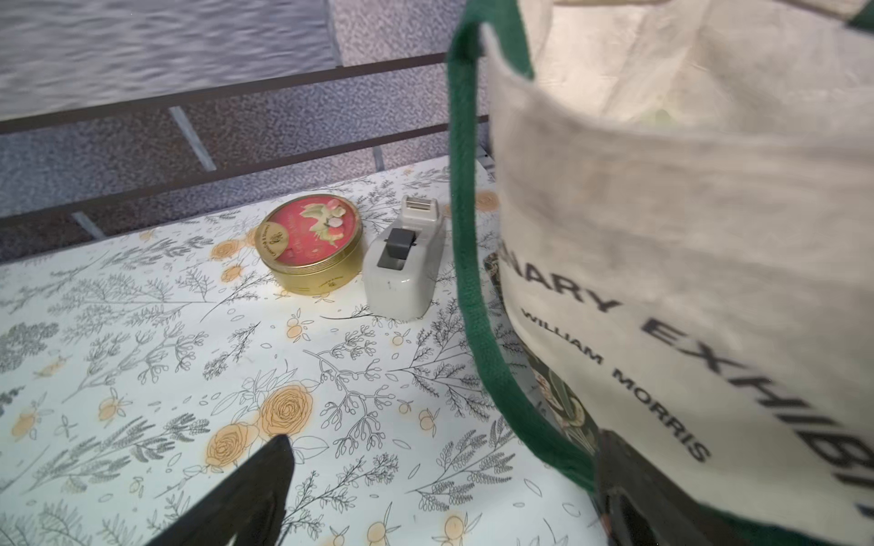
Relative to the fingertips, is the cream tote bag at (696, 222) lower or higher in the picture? Higher
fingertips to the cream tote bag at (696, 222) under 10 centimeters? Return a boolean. True
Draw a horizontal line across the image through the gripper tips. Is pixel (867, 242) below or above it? Above
